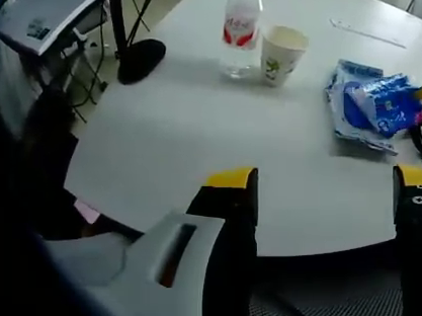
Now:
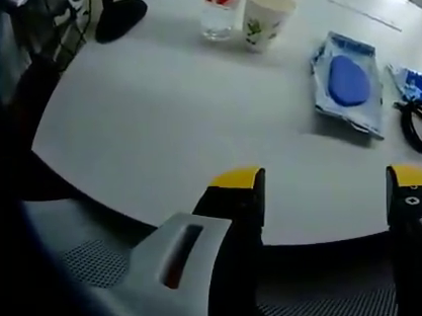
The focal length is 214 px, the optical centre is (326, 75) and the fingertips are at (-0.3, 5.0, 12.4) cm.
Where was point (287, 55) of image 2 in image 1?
[304, 86]
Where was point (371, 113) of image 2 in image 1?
[385, 132]
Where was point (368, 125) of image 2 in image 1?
[382, 143]
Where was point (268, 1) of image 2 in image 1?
[284, 41]
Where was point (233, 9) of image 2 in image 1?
[251, 49]
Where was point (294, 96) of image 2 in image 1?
[314, 124]
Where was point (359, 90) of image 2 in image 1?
[372, 111]
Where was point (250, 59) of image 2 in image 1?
[270, 92]
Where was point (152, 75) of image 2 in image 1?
[181, 114]
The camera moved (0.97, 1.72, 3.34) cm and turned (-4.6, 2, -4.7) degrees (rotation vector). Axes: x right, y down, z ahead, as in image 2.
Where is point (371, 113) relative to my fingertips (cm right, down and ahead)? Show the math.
Match in image 1: (385, 132)
Lens distortion: small
Without the rotation = (385, 132) rotated by (4.6, -2, 4.7) degrees = (372, 118)
Disparity in y = 118 - 113 = 5 px, too small to triangulate
Depth ~ 31.6 cm
Right of the camera ~ 6.9 cm
Down from the camera ~ 5.8 cm
From the fingertips = (right, down, depth) - fingertips = (6.9, 5.8, 31.6) - (-0.3, 5.0, 12.4) = (7.2, 0.8, 19.2) cm
Between the fingers? no
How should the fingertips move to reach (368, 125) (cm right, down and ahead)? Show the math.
Match in image 1: (382, 143)
Lens distortion: small
Without the rotation = (382, 143) rotated by (4.6, -2, 4.7) degrees = (368, 128)
Disparity in y = 128 - 125 = 3 px, too small to triangulate
Depth ~ 29.2 cm
Right of the camera ~ 5.9 cm
Down from the camera ~ 7.0 cm
From the fingertips = (right, down, depth) - fingertips = (5.9, 7.0, 29.2) - (-0.3, 5.0, 12.4) = (6.2, 2.0, 16.8) cm
Between the fingers? no
